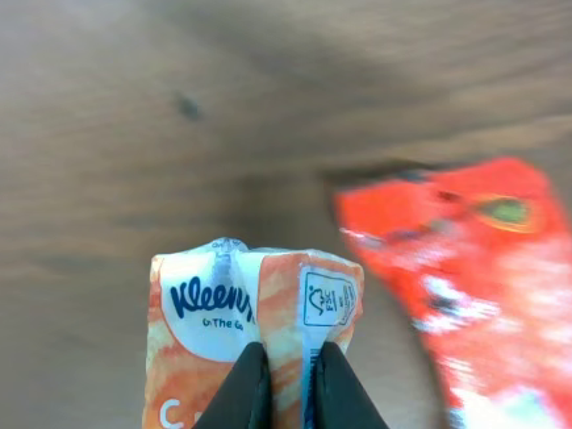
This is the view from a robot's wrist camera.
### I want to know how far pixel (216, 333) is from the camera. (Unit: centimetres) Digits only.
9.6

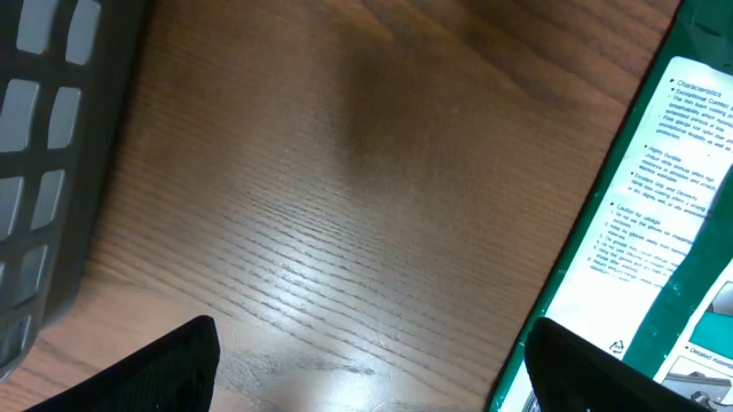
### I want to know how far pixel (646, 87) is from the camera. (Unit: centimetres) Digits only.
19.3

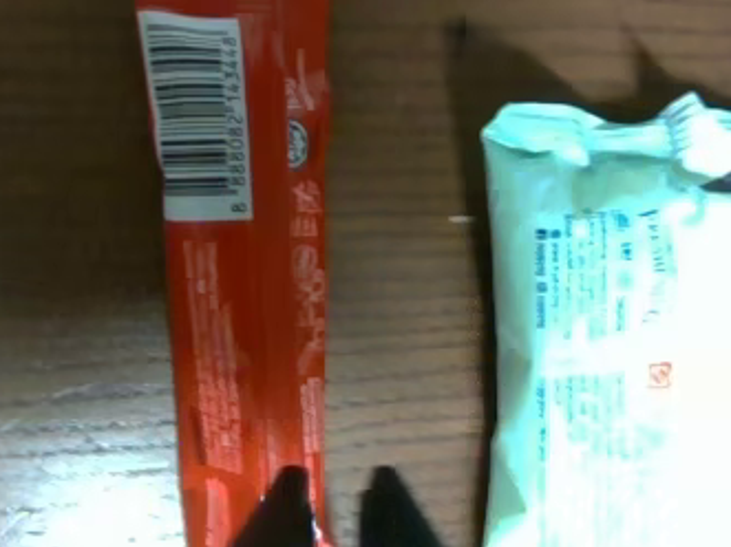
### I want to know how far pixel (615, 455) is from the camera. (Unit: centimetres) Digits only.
12.8

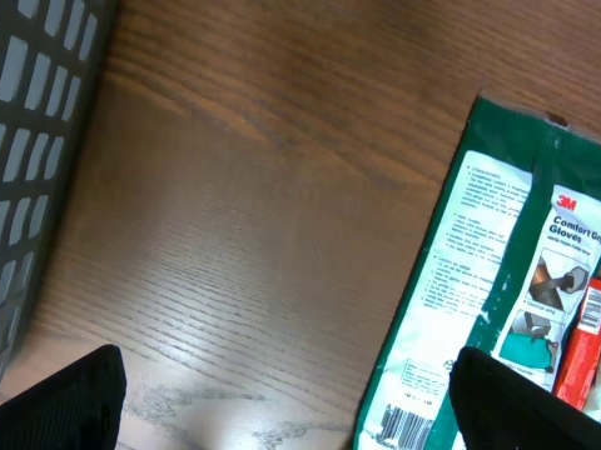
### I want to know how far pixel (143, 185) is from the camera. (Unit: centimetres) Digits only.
28.7

